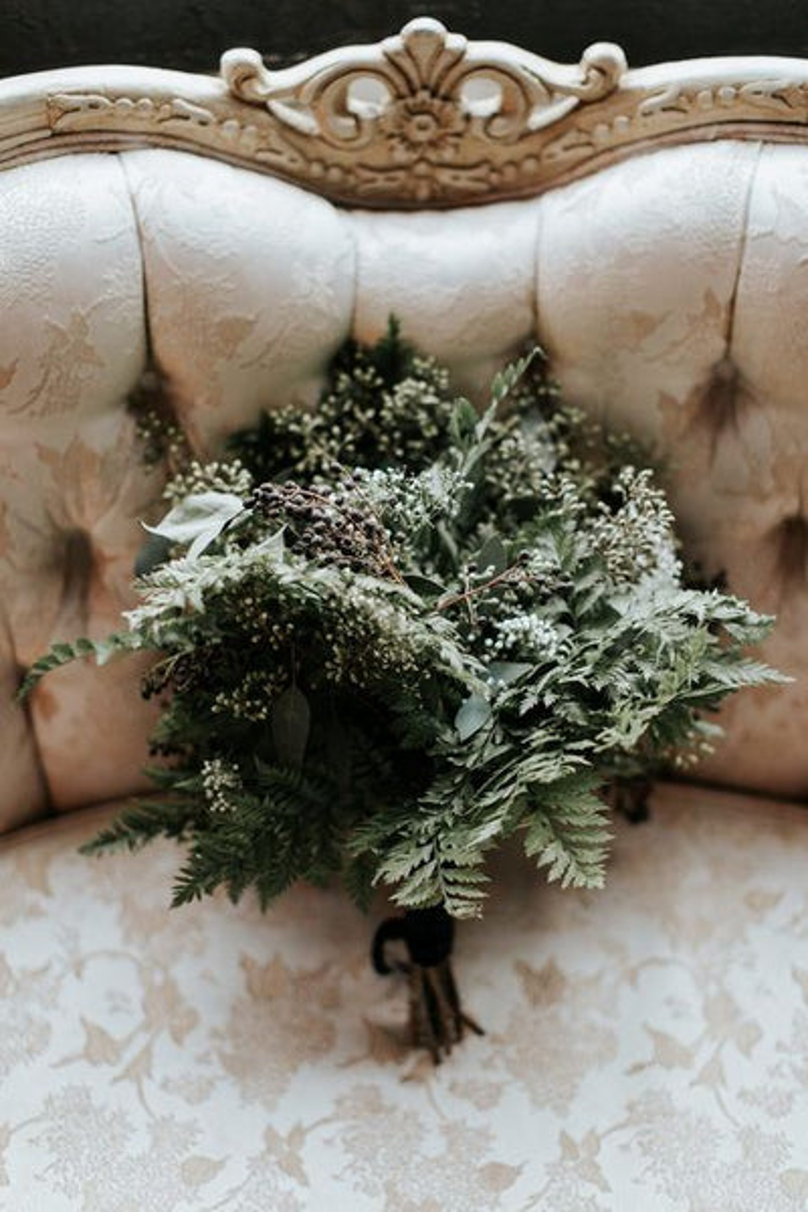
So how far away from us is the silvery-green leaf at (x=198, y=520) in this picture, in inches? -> Approximately 41.9in
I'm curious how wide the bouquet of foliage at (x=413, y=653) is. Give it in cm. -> Approximately 35.7cm
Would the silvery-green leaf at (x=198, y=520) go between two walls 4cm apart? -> Yes
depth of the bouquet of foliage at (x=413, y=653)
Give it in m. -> Approximately 1.024m
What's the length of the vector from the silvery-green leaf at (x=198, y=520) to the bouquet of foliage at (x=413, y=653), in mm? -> Approximately 139mm
